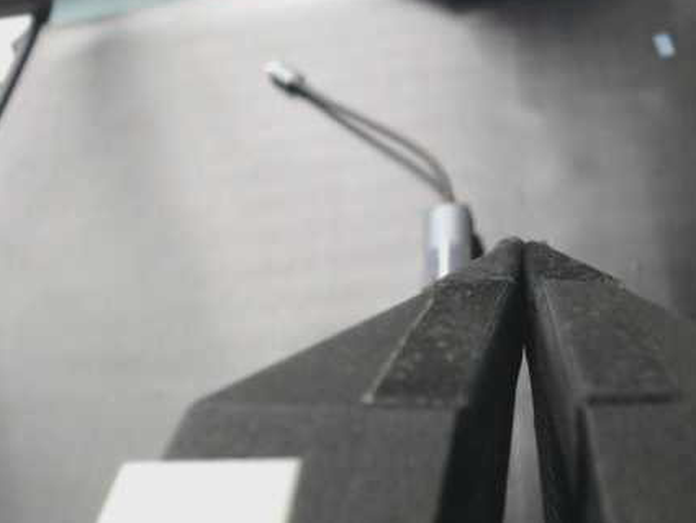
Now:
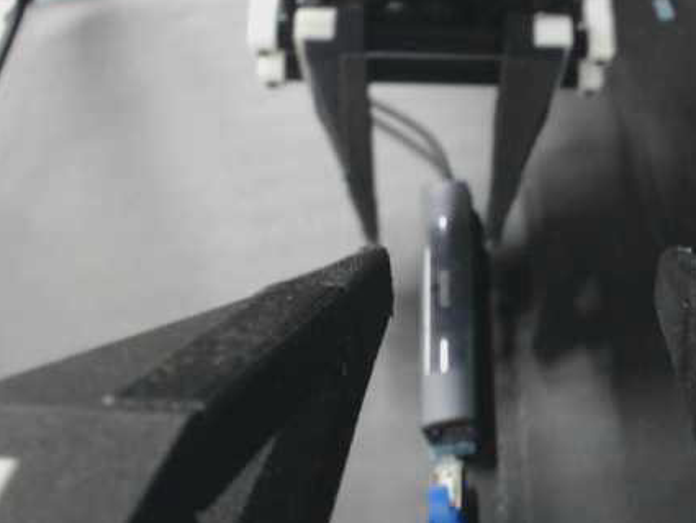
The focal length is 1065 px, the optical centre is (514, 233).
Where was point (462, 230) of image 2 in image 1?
[463, 254]
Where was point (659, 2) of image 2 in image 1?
[659, 39]
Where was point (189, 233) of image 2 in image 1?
[194, 250]
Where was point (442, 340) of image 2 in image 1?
hidden
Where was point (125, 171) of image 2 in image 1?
[133, 188]
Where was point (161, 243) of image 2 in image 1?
[167, 259]
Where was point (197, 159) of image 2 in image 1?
[204, 179]
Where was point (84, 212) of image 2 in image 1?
[92, 227]
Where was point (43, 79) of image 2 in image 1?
[55, 98]
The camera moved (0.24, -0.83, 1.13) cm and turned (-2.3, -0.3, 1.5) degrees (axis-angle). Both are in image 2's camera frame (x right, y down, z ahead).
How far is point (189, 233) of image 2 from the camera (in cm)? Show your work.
Match in image 1: (194, 250)
Lens distortion: small
Corrected for the turn = (194, 250) rotated by (2.3, 0.3, -1.5) degrees = (200, 216)
Parallax in y = 216 - 233 = -17 px
Pixels from centre = 216 - 233 = -17 px
Depth = (focal length * move down - pixels from centre * move ahead) / parallax = (1065 * (-0.83) - (-17) * 1.13) / (-17) = (-883.95 - (-19.21)) / (-17) = -864.74 / (-17) = 50.9 cm
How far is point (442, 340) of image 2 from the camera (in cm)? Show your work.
Match in image 1: hidden, so can't triangulate
Depth by eye: about 42.4 cm
